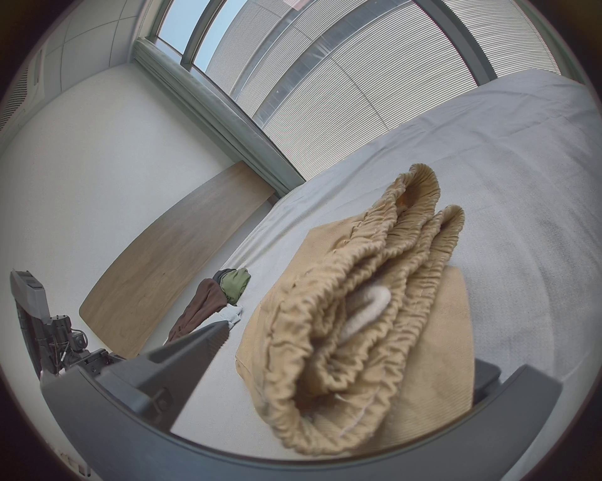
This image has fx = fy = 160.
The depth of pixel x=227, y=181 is 1.091 m.
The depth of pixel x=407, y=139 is 0.388 m.
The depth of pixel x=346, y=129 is 0.867 m.
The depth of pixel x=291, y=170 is 1.153 m.
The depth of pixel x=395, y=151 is 0.379 m.
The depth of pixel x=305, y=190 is 0.867 m.
